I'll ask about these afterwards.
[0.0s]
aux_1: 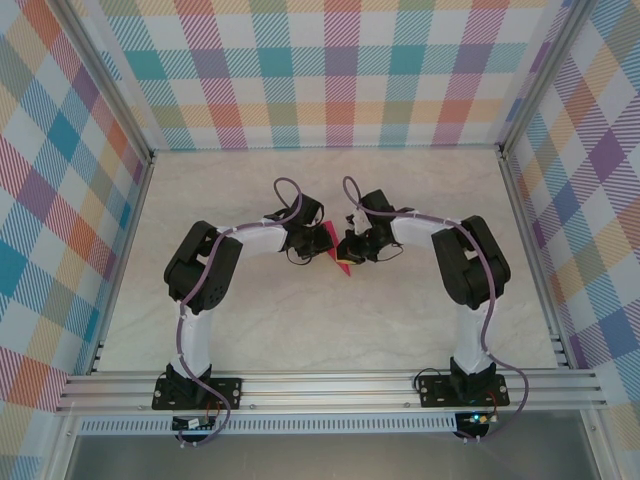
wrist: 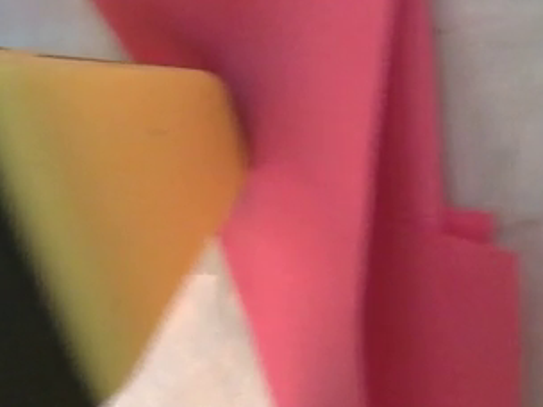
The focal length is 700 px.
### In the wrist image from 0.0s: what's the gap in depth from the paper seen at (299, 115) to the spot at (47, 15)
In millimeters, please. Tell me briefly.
It's 34 millimeters deeper.

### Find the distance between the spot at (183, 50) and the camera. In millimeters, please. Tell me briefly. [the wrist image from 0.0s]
That's 99 millimeters.

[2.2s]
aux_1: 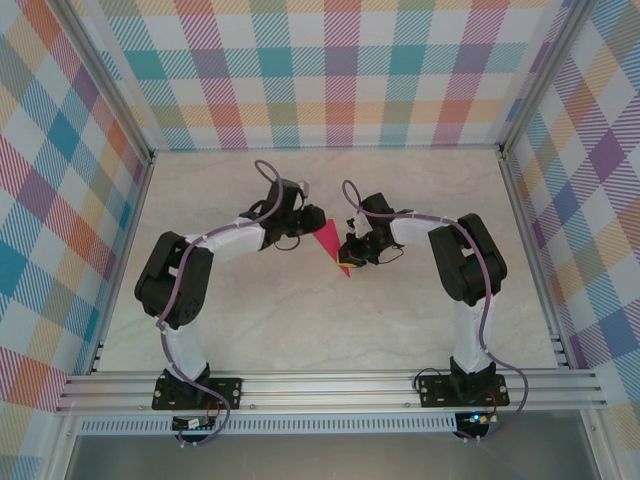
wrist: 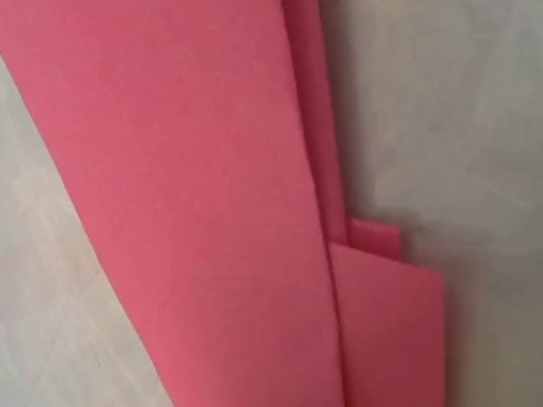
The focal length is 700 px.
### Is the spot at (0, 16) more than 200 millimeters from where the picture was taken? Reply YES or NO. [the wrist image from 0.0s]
NO

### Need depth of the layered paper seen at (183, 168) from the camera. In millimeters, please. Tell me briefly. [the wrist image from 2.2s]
It's 79 millimeters away.

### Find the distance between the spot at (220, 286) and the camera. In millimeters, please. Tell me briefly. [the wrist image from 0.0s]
110 millimeters.

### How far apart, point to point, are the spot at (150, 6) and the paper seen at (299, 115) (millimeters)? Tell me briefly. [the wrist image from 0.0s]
Roughly 29 millimeters.

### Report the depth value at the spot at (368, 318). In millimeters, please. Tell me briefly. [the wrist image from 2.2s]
I'd estimate 69 millimeters.

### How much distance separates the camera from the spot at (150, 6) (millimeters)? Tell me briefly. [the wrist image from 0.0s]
101 millimeters.

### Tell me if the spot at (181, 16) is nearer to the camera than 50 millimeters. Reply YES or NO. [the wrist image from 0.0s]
NO

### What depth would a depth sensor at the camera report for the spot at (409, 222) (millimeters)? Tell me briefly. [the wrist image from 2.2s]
The camera is 65 millimeters from the spot at (409, 222).

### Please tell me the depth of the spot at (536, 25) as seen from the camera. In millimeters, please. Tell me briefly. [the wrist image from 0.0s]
The camera is 71 millimeters from the spot at (536, 25).

